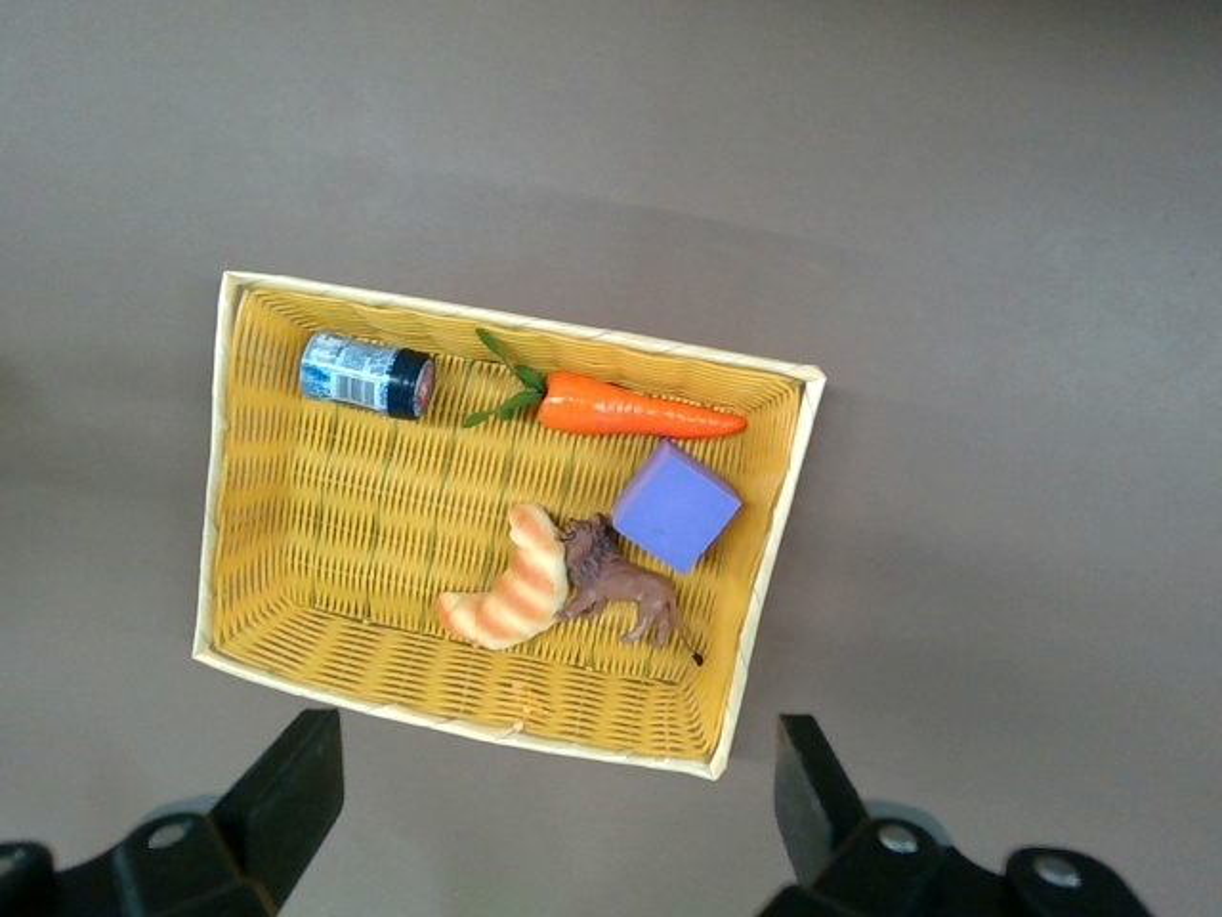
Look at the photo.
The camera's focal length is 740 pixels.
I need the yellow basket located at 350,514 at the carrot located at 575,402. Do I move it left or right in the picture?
right
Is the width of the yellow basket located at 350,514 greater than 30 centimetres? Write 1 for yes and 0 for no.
1
